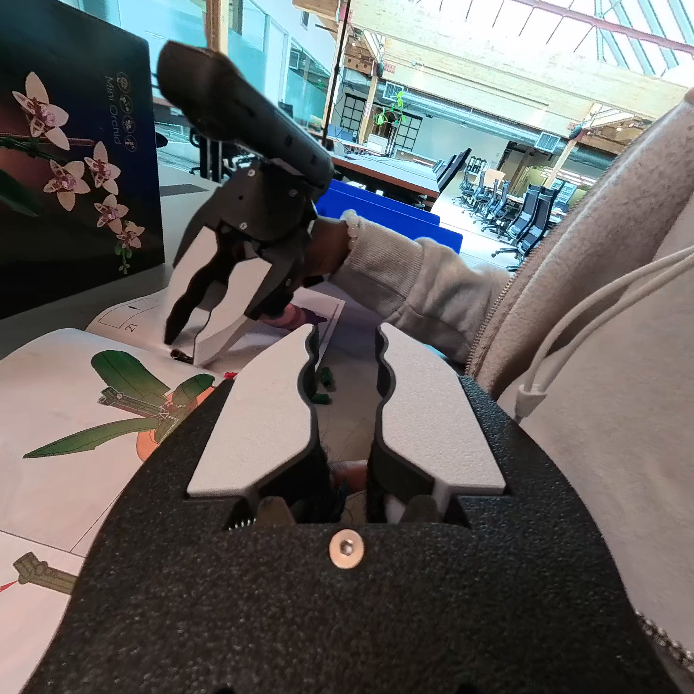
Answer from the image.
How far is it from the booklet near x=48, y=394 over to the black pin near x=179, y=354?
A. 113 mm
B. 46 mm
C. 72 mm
C
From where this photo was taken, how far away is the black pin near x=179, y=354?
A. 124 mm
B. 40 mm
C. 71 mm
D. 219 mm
D
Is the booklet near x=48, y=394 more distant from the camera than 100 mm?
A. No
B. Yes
B
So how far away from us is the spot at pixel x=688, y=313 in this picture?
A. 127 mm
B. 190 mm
A
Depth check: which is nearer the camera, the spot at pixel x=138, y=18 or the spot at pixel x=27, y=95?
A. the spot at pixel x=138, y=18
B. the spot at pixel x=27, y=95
B
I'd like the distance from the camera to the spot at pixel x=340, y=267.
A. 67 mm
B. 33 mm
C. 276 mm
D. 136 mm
C
